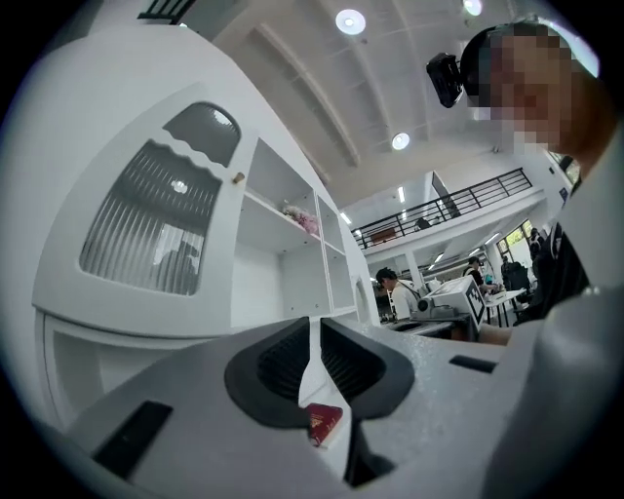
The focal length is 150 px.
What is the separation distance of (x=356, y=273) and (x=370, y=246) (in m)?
3.28

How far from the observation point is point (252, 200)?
362 millimetres

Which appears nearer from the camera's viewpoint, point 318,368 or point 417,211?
point 318,368

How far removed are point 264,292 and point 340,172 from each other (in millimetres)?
6319

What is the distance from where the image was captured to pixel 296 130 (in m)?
4.05

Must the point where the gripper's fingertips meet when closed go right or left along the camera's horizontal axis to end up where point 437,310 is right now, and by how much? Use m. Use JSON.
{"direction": "right", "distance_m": 0.176}

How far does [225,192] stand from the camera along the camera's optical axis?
10.94 inches

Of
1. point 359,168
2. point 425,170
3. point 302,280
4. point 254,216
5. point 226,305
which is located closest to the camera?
point 226,305

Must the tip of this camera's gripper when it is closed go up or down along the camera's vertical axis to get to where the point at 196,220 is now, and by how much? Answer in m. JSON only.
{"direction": "up", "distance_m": 0.100}

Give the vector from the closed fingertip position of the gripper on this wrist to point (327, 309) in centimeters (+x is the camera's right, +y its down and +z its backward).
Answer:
(4.2, 18.2, -42.2)

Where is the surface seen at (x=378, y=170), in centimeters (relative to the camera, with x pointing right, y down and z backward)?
(254.7, -305.7, -512.6)

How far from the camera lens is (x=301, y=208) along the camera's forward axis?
0.77m

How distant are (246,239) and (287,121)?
5105mm

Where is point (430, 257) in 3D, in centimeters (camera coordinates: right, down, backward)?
(470.2, 41.3, -503.3)

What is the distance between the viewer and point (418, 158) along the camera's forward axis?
4.35m

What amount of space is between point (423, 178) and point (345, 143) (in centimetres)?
333.4

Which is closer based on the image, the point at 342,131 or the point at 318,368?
the point at 318,368

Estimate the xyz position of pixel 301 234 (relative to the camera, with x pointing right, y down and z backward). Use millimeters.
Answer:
(-47, -51, -564)

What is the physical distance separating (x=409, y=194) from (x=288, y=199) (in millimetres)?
6506

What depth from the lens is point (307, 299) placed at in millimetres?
585

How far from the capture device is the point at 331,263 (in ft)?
2.89

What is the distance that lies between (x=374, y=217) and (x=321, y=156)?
3.54 m

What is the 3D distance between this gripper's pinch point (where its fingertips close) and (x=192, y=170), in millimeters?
341

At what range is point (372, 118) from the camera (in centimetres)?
366.4

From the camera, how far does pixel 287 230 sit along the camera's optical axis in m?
0.53

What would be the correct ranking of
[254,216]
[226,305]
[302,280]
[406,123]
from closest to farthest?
[226,305] < [254,216] < [302,280] < [406,123]

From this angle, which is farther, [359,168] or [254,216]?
[359,168]
